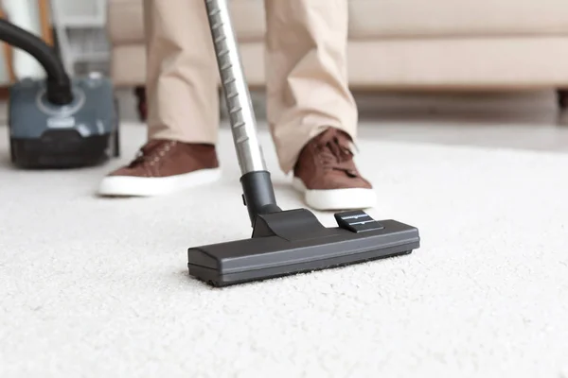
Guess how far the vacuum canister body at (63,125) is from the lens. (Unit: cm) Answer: 236.8
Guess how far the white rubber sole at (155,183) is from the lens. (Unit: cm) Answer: 205.5
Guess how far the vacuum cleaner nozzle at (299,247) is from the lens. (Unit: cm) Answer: 148.8
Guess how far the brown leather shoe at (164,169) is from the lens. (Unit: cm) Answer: 209.1
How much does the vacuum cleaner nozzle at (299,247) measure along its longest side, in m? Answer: 0.316
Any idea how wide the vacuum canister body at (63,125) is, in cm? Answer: 23.5
